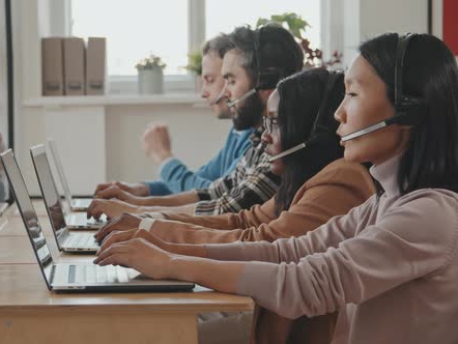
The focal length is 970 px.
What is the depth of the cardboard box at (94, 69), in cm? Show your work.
Edges: (95, 37), (95, 95)
True size ≈ 31.1 cm
Apparent size = 95 − 37 = 58 px
Distance from the camera = focal length × true size / apparent size = 970 × 31.1 / 58 = 520.1 cm
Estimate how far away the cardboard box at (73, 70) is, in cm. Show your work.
Edges: (73, 37), (73, 95)
True size ≈ 31.4 cm
Apparent size = 95 − 37 = 58 px
Distance from the camera = focal length × true size / apparent size = 970 × 31.4 / 58 = 525.1 cm
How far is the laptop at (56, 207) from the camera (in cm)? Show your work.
Edges: (43, 144), (76, 253)
True size ≈ 29.5 cm
Apparent size = √((76 − 43)² + (253 − 144)²) = 114 px
Distance from the camera = focal length × true size / apparent size = 970 × 29.5 / 114 = 251.0 cm
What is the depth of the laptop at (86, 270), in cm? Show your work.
Edges: (3, 152), (190, 291)
True size ≈ 43.7 cm
Apparent size = √((190 − 3)² + (291 − 152)²) = 233 px
Distance from the camera = focal length × true size / apparent size = 970 × 43.7 / 233 = 181.9 cm
